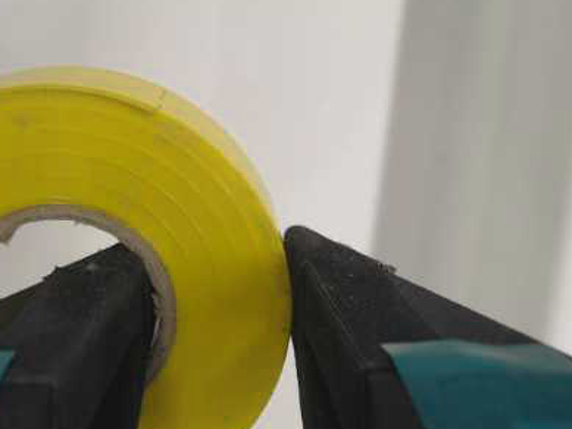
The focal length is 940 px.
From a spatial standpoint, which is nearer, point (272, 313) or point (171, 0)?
point (272, 313)

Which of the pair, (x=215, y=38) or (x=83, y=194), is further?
(x=215, y=38)

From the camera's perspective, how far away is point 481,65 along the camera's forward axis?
0.747 feet

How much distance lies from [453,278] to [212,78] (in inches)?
3.03

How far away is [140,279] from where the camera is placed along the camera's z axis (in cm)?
12.7

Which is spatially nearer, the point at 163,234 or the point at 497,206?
the point at 163,234

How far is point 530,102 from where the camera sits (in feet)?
0.692

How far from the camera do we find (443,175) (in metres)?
0.234

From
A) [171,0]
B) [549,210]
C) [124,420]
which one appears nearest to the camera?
[124,420]

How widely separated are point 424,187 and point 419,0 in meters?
0.045

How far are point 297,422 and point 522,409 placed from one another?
170 mm

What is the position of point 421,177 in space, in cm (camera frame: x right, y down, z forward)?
(3.3, -0.9, 23.5)

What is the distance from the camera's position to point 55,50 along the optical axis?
22.6 centimetres

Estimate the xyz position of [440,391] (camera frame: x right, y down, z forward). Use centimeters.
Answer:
(1.3, 1.5, 8.2)

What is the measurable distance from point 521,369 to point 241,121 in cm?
15.4

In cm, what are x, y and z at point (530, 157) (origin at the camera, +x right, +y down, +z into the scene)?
(5.3, -1.2, 21.0)

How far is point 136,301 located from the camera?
123 mm

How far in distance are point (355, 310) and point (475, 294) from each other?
0.125m

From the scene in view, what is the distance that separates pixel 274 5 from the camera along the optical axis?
0.744 ft

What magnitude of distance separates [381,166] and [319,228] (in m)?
0.022

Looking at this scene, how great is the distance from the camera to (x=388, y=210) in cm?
23.5

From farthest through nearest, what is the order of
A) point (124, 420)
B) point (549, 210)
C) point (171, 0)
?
point (171, 0)
point (549, 210)
point (124, 420)

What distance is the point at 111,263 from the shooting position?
12.6cm
